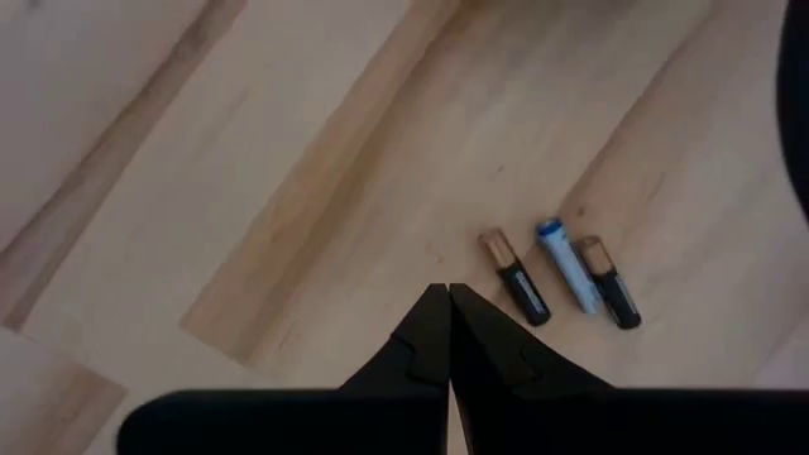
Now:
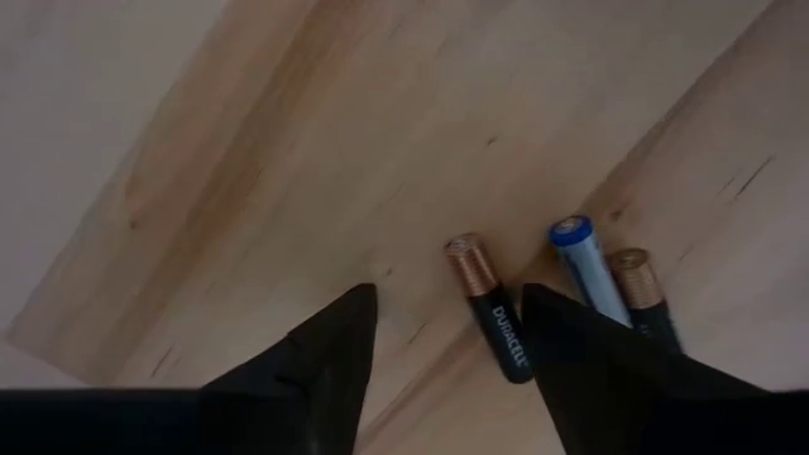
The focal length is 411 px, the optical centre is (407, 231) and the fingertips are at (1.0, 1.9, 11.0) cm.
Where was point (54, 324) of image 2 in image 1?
[215, 313]
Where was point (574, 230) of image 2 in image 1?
[550, 226]
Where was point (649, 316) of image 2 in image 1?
[605, 278]
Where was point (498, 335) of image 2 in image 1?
[520, 292]
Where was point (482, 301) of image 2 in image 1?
[507, 273]
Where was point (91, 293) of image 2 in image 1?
[241, 288]
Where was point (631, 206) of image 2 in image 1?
[585, 209]
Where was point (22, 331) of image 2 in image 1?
[192, 321]
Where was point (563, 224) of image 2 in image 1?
[543, 223]
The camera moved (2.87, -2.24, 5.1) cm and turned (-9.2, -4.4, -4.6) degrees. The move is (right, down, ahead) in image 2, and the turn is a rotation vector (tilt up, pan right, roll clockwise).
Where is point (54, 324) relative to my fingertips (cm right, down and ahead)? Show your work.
Same point in image 1: (215, 313)
Lens distortion: small
With the camera's turn undone = (215, 313) rotated by (9.2, 4.4, 4.6) degrees = (252, 231)
Disparity in x = 252 - 54 = 198 px
Pixels from centre = 252 - 407 = -155 px
Depth = (focal length * move right - pixels from centre * move ahead) / disparity = (411 * 2.87 - (-155) * 5.1) / 198 = (1179.57 - (-790.5)) / 198 = 1970.07 / 198 = 9.9 cm
Right of the camera: about -8.7 cm
Down from the camera: about 2.3 cm
From the fingertips = (right, down, depth) - fingertips = (-8.7, 2.3, 9.9) - (1.0, 1.9, 11.0) = (-9.7, 0.4, -1.1) cm
Is that point where the fingertips would close? no
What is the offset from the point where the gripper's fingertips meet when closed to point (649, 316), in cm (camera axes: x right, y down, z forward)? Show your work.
Same point in image 1: (605, 278)
Lens distortion: small
With the camera's turn undone = (605, 278) rotated by (9.2, 4.4, 4.6) degrees = (642, 230)
Disparity in y = 230 - 316 = -86 px
Pixels from centre = 230 - 231 = -1 px
Depth = (focal length * move down - pixels from centre * move ahead) / disparity = (411 * (-2.24) - (-1) * 5.1) / (-86) = (-920.64 - (-5.1)) / (-86) = -915.54 / (-86) = 10.6 cm
Right of the camera = (x - centre x) * depth / focal length = (649 - 407) * 10.6 / 411 = 6.2 cm
Down from the camera = (y - centre y) * depth / focal length = (316 - 231) * 10.6 / 411 = 2.2 cm
From the fingertips = (right, down, depth) - fingertips = (6.2, 2.2, 10.6) - (1.0, 1.9, 11.0) = (5.2, 0.3, -0.4) cm
Is that point where the fingertips would close? no
